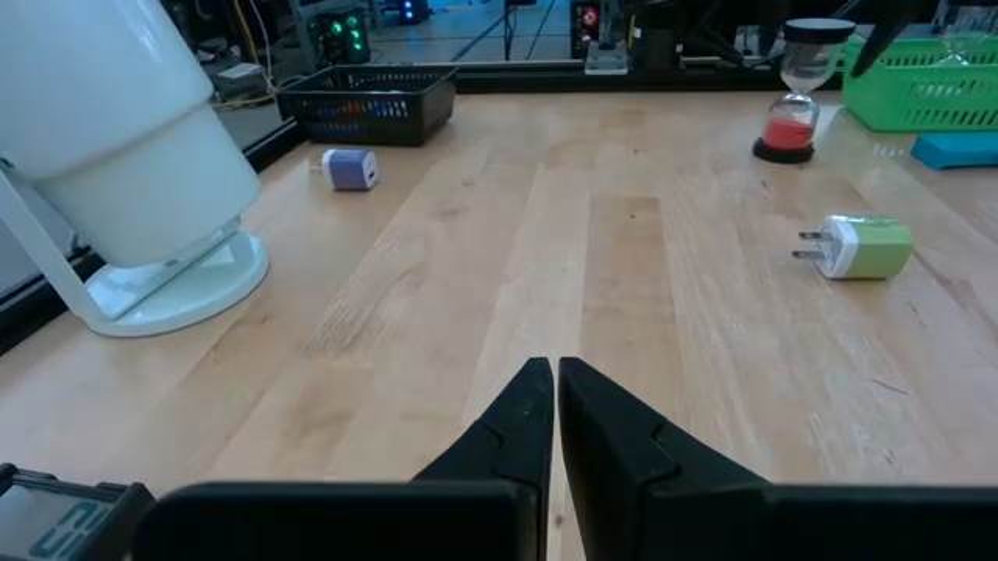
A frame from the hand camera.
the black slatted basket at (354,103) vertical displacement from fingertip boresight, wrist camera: up by 5.5cm
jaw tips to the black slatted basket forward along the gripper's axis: 39.8cm
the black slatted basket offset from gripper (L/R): left by 14.8cm
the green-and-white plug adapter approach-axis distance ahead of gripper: 14.8cm
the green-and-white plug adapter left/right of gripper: right
